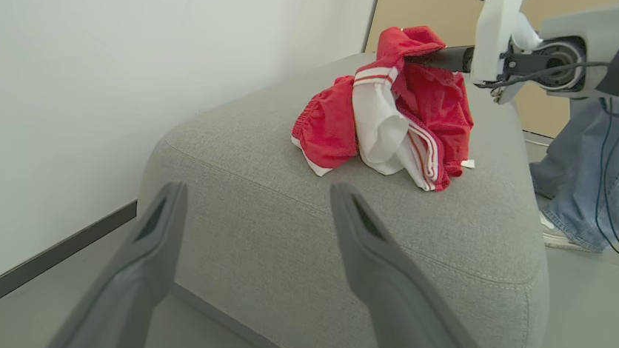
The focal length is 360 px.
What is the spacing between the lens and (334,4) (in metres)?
1.571

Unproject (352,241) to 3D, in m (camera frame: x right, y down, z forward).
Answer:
(0.010, 0.016, 0.088)

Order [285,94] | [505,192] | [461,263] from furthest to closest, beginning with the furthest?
[285,94] → [505,192] → [461,263]

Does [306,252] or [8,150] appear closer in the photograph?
[306,252]

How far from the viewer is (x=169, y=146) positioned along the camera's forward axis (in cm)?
53.3

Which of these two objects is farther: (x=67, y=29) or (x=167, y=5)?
(x=167, y=5)

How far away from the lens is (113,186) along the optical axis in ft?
2.603

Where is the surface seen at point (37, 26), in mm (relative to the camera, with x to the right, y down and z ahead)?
(-430, -233, 506)

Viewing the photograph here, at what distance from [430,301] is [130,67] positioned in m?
0.786

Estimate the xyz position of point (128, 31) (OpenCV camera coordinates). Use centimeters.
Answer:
(-35.9, -28.3, 66.5)

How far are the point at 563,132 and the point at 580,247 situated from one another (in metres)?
0.326

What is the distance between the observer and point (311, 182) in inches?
18.61

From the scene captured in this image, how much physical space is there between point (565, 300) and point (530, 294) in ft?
2.078

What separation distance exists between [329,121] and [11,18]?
496 mm

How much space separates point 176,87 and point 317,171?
0.553m

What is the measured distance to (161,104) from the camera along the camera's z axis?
0.830 meters

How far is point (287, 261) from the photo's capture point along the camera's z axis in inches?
18.30

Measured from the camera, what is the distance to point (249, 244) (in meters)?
0.482

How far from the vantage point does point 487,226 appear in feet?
1.485

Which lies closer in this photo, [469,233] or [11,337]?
[469,233]

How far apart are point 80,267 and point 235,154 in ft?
1.570

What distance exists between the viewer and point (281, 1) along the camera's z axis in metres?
1.157

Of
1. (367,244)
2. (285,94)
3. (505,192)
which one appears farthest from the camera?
(285,94)
